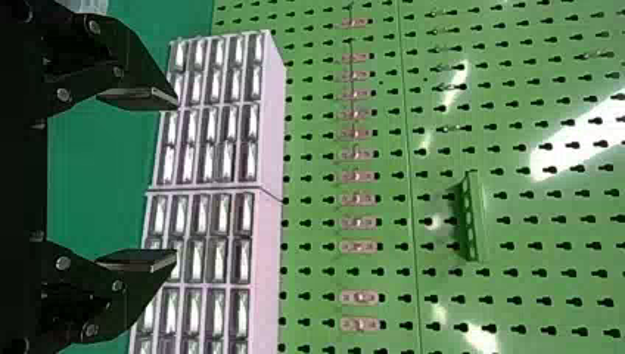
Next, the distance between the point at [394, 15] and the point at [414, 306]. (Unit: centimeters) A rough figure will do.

67

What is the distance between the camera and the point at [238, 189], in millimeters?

565

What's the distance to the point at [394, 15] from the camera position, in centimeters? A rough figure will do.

78

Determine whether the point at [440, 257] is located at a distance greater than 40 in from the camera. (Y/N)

N

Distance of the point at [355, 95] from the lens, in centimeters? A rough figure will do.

74

